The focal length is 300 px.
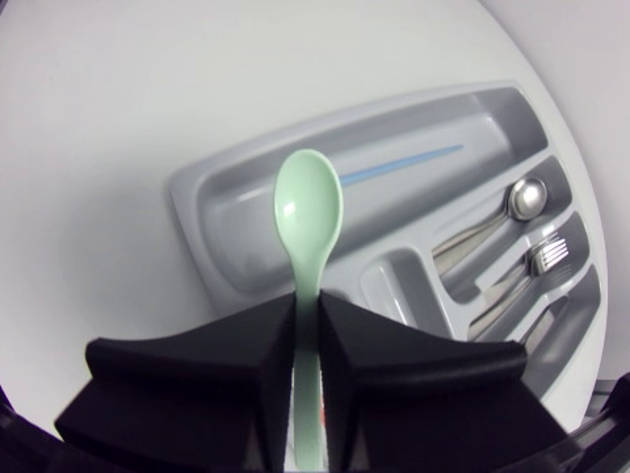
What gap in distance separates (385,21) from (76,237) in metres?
0.382

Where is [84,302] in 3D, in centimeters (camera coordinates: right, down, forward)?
(-15.3, 4.7, 15.2)

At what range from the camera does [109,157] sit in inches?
6.88

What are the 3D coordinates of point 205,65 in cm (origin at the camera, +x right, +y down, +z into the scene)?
(-9.2, -14.4, 21.0)

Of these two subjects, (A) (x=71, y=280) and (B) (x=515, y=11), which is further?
(B) (x=515, y=11)

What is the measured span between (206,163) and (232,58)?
12.6 centimetres

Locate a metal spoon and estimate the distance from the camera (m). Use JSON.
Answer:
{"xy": [526, 197], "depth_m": 0.253}

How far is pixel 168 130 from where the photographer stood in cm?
19.1

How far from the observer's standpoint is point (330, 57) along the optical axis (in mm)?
245

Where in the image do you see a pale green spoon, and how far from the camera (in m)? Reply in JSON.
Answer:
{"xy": [306, 212], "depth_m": 0.097}

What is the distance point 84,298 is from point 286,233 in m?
0.161

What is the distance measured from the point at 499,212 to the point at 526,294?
0.296ft

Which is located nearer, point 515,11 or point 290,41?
point 290,41

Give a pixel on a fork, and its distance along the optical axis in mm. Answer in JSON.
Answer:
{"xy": [546, 256], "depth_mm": 256}

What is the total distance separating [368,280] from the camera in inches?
7.80

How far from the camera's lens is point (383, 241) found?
169mm

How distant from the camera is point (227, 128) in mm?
204

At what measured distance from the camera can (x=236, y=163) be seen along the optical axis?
164 millimetres

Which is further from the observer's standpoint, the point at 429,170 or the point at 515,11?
the point at 515,11

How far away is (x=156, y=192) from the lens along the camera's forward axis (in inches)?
7.12
